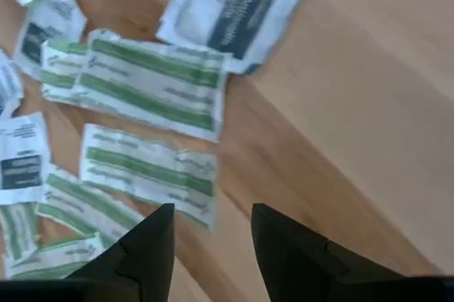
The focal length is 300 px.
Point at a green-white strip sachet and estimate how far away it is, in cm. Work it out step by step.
Location: (132, 165)
Edge pixels: (142, 200), (158, 141)
Apparent size = √((158 - 142)² + (200 - 141)²) = 61 px
Actual size ≈ 3.3 cm
Depth = focal length × actual size / apparent size = 300 × 3.3 / 61 = 16.2 cm
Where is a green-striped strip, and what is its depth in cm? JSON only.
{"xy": [170, 112], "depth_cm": 14.5}
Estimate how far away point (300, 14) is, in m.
0.122
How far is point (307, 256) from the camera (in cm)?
6.6
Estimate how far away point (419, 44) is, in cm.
10.7
